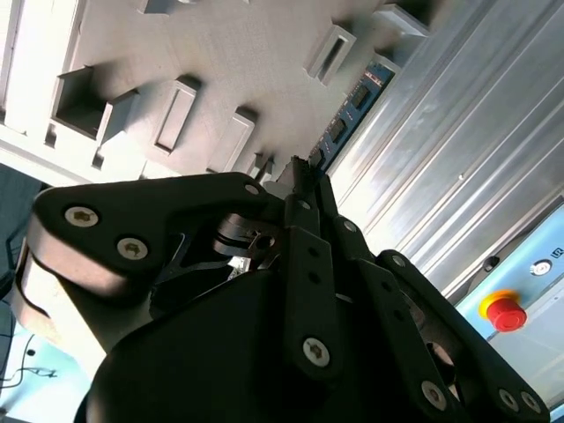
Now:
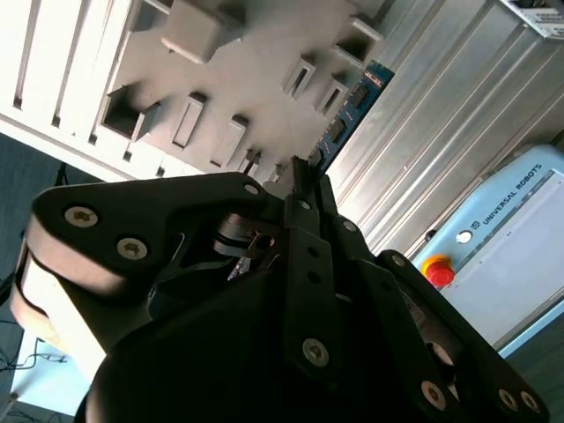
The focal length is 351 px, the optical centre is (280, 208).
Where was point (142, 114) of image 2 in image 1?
[109, 103]
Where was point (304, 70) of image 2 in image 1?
[340, 41]
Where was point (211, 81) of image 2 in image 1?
[208, 60]
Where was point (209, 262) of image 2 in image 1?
on the gripper
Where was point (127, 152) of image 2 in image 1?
[97, 156]
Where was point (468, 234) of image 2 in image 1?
[546, 265]
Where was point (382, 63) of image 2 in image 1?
[444, 35]
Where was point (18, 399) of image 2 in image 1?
[7, 415]
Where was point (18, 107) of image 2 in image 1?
out of view
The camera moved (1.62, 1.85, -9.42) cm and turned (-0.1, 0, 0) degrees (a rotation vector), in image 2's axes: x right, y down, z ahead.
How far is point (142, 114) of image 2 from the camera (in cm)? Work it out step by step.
In image 1: (109, 103)
Lens distortion: small
Corrected for the turn = (109, 103) rotated by (0.1, 0, 0) degrees = (109, 102)
Parallax in x = 109 - 142 = -33 px
Pixels from centre = 109 - 280 = -171 px
Depth = (focal length · move right - pixels from centre · move ahead) / parallax = (351 · 1.62 - (-171) · (-9.42)) / (-33) = (568.62 - 1610.82) / (-33) = -1042.2 / (-33) = 31.6 cm
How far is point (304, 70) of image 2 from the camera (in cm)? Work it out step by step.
In image 1: (340, 41)
Lens distortion: small
Corrected for the turn = (340, 41) rotated by (0.1, 0, 0) degrees = (340, 40)
Parallax in x = 340 - 304 = 36 px
Pixels from centre = 340 - 280 = 60 px
Depth = (focal length · move right - pixels from centre · move ahead) / parallax = (351 · 1.62 - 60 · (-9.42)) / 36 = (568.62 - (-565.2)) / 36 = 1133.82 / 36 = 31.5 cm
